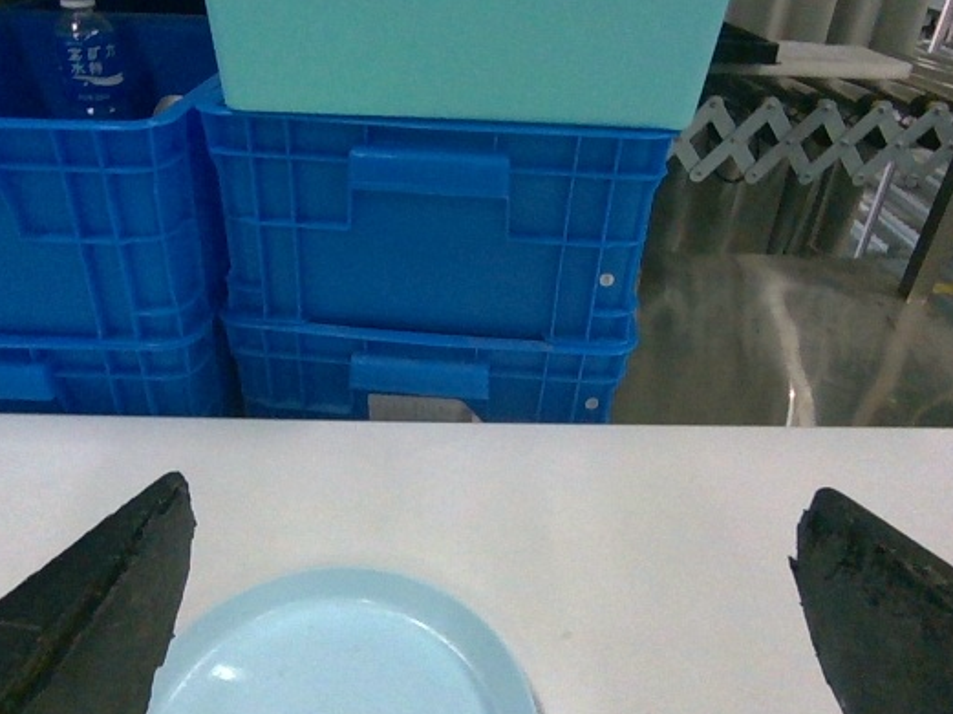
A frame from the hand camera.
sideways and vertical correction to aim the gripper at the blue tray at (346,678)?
I'd say 5.1 cm left and 24.7 cm down.

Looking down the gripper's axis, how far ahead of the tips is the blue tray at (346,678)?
Estimated 14.4 cm.

